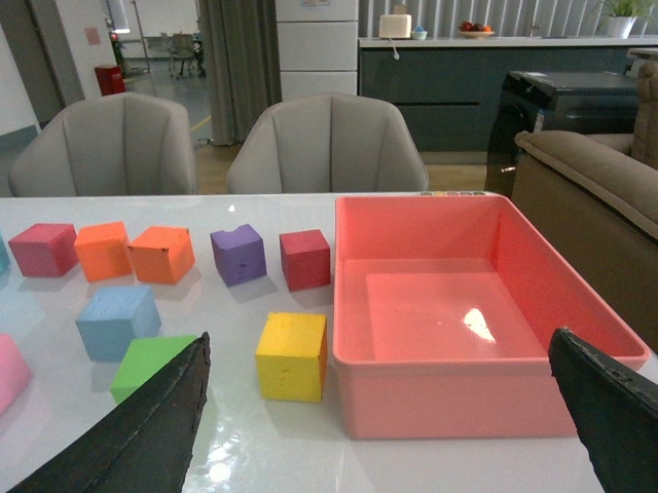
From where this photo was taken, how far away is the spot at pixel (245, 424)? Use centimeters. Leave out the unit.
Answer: 38.6
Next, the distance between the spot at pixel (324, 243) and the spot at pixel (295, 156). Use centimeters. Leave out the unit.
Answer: 55.2
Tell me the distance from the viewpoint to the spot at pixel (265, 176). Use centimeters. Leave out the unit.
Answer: 101.2
